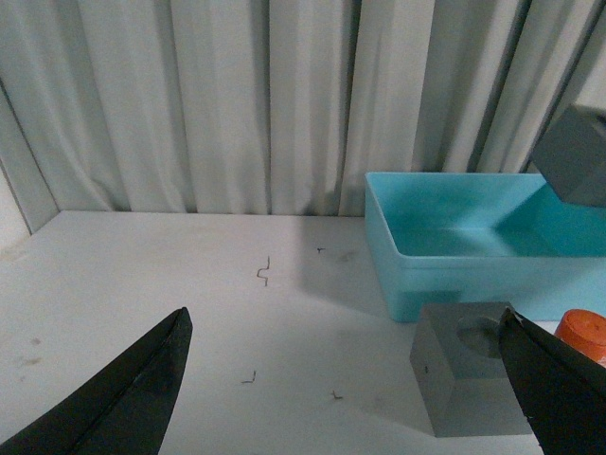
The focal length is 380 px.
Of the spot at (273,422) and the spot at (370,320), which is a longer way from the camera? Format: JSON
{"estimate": "spot at (370,320)"}
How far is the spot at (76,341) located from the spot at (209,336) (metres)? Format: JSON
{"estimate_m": 0.152}
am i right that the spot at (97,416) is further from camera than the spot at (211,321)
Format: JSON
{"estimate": false}
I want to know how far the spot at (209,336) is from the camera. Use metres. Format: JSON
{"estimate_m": 0.443}
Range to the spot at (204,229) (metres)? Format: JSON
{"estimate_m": 0.639}
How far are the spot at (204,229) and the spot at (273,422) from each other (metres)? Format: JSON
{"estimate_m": 0.368}
